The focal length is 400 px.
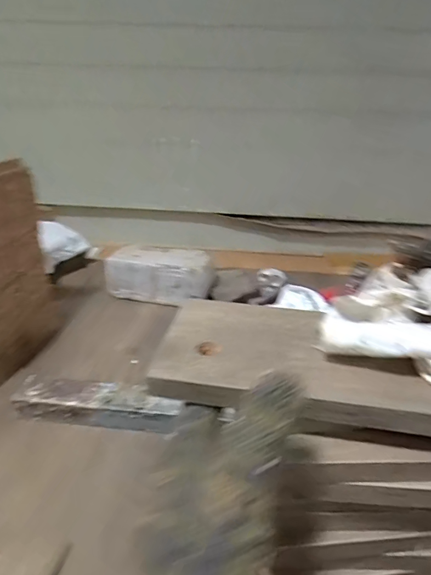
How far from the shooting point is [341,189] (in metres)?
1.531

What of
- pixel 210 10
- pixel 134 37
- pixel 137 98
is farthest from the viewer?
pixel 137 98

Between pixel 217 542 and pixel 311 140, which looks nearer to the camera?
pixel 217 542

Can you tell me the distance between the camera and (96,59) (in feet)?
3.796

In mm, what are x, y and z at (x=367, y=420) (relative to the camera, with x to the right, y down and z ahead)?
(79, 69, 207)

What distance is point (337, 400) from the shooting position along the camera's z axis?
20.6 centimetres

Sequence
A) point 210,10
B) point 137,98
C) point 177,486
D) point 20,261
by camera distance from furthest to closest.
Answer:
point 137,98 > point 210,10 > point 20,261 > point 177,486

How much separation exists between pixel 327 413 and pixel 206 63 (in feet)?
3.524

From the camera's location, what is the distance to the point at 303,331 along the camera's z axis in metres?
0.263

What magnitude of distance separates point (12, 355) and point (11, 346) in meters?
0.015

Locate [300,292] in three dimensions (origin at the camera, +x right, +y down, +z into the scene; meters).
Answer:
(0.157, 0.010, 0.733)

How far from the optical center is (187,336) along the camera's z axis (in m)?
0.251

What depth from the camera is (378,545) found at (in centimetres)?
23.6

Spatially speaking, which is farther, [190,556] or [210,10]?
[210,10]

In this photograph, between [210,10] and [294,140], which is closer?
[210,10]

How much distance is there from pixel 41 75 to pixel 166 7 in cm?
45.1

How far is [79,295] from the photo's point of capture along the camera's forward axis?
884mm

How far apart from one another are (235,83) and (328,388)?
3.484ft

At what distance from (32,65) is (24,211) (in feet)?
2.540

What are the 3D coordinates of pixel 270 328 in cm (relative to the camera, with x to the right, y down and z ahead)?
(3.6, 2.7, 26.2)

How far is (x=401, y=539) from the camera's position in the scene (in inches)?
9.26

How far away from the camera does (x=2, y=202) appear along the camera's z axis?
594mm

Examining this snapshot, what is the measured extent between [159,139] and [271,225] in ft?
1.529
